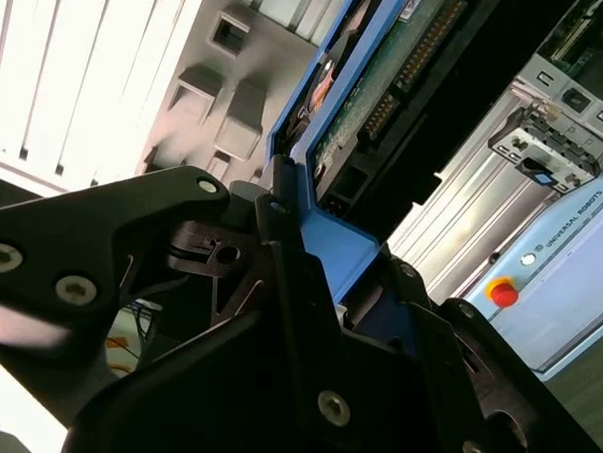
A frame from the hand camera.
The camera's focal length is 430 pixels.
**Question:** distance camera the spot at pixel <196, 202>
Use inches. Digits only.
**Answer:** 4.1

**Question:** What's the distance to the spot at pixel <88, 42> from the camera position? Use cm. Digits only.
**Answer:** 40.6

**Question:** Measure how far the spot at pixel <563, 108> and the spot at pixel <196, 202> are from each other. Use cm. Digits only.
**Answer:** 27.4

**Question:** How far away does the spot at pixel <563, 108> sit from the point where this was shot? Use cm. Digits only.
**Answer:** 28.0

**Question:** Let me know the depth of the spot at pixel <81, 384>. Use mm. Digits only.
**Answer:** 67

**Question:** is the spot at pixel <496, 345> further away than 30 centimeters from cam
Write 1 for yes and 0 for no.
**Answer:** 0

